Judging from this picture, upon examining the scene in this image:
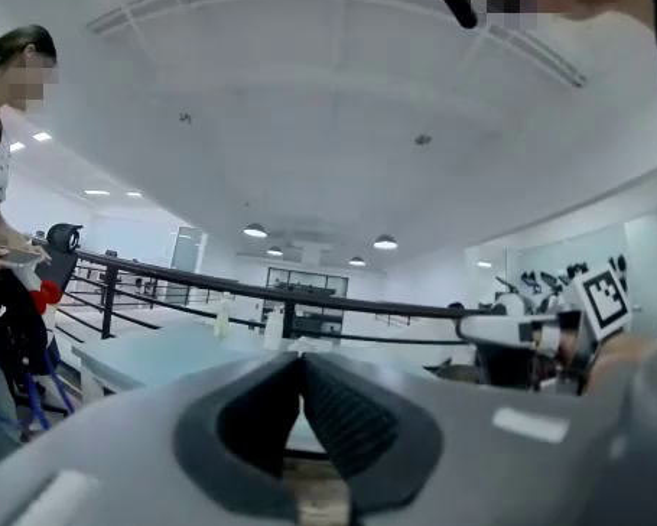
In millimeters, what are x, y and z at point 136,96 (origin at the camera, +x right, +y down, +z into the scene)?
(-2688, -2365, 1864)

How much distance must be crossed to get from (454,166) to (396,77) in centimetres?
216.8

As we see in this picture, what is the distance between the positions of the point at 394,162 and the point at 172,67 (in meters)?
3.941

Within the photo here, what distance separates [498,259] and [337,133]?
441.9 centimetres

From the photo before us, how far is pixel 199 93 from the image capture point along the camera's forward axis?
233.0 centimetres

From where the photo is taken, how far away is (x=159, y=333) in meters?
0.791

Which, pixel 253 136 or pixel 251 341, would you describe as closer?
pixel 251 341

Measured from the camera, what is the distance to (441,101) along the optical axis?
2.388 meters

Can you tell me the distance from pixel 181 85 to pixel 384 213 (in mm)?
5178

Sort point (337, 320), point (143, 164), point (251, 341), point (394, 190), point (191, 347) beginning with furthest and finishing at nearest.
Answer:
point (337, 320) → point (394, 190) → point (143, 164) → point (251, 341) → point (191, 347)

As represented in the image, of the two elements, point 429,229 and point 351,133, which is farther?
point 429,229

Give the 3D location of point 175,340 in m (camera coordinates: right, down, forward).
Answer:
(-0.637, 0.343, 0.770)

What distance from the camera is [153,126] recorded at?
241.9cm

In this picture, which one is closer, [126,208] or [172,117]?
[172,117]

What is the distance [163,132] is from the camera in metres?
2.660

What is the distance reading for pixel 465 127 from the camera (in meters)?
2.724

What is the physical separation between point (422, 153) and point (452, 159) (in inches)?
23.06

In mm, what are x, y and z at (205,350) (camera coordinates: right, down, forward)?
(-478, 359, 760)

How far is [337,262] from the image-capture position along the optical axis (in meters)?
7.876

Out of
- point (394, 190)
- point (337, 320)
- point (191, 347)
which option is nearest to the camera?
point (191, 347)

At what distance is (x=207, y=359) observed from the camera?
0.682 m

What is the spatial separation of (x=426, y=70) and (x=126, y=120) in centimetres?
412.0

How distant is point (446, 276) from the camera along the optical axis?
16.065 ft
